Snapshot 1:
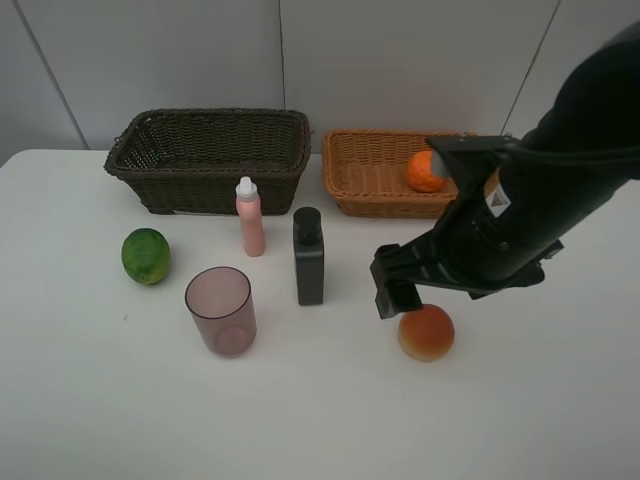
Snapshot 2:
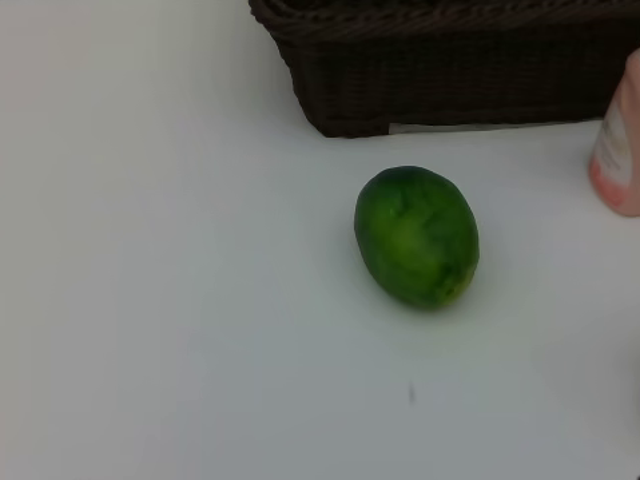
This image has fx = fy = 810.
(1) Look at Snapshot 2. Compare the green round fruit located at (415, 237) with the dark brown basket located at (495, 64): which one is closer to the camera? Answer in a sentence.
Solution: When the green round fruit located at (415, 237) and the dark brown basket located at (495, 64) are compared by distance to the camera, the closer is the green round fruit.
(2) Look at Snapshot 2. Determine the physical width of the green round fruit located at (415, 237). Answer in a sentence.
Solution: The physical width of the green round fruit located at (415, 237) comes out to 6.4 cm.
